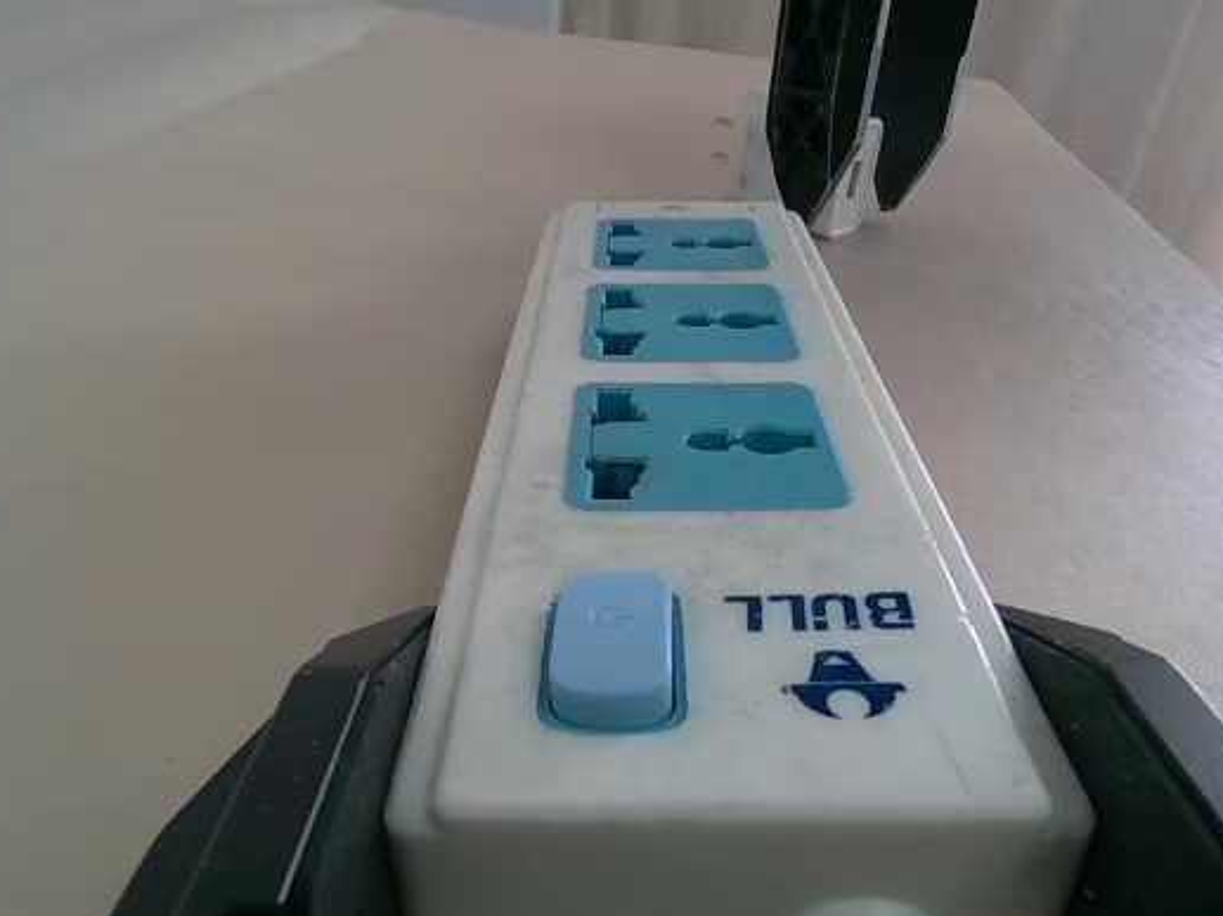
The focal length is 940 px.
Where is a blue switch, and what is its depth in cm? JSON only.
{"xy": [611, 675], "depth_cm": 7.8}
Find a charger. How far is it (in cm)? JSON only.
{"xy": [734, 779], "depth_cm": 7.3}
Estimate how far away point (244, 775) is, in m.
0.066
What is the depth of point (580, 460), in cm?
11.5
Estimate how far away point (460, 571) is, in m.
0.097
